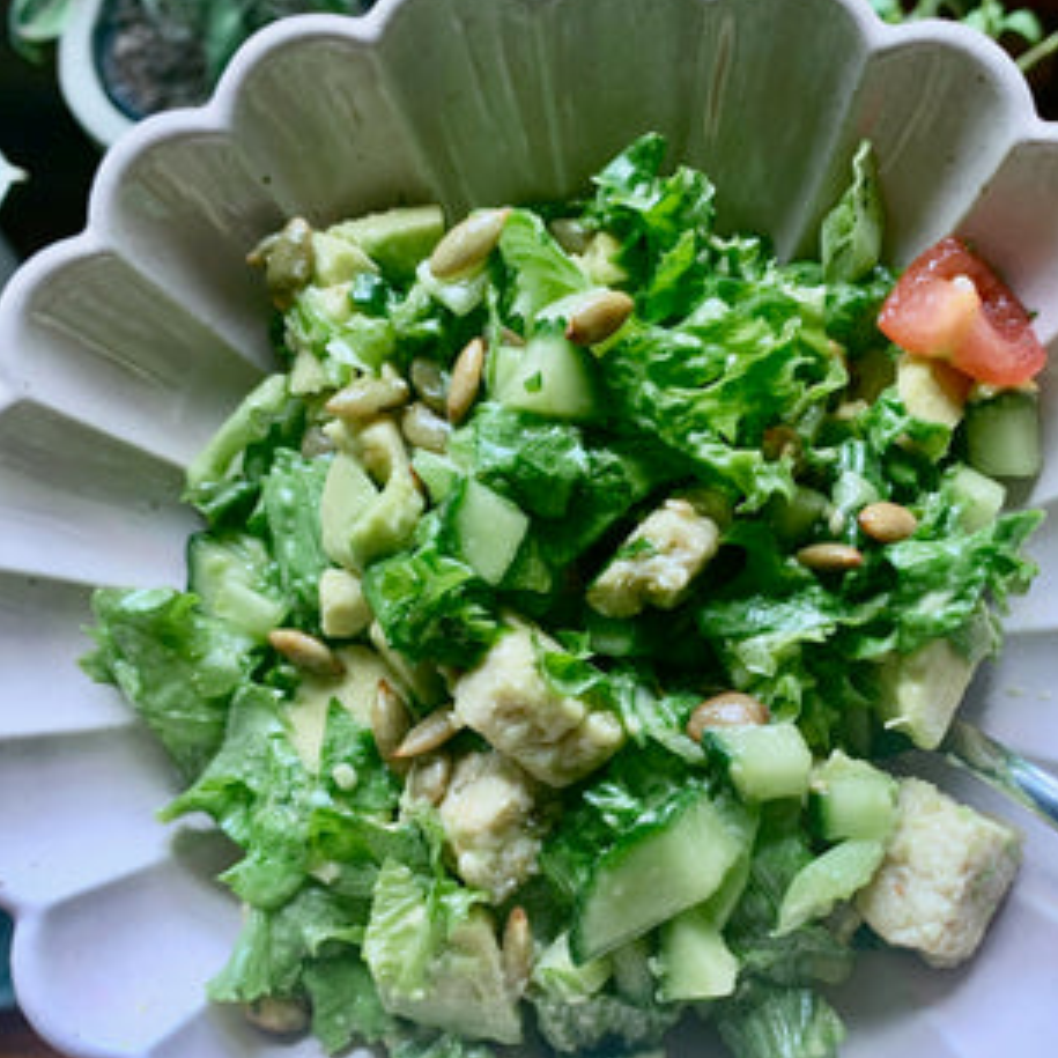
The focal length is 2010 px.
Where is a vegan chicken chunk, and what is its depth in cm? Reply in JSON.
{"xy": [938, 875], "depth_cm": 33.4}
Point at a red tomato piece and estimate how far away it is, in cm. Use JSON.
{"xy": [962, 317], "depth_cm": 35.0}
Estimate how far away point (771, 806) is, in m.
0.34
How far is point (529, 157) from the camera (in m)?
0.38
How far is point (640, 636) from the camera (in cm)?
34.8
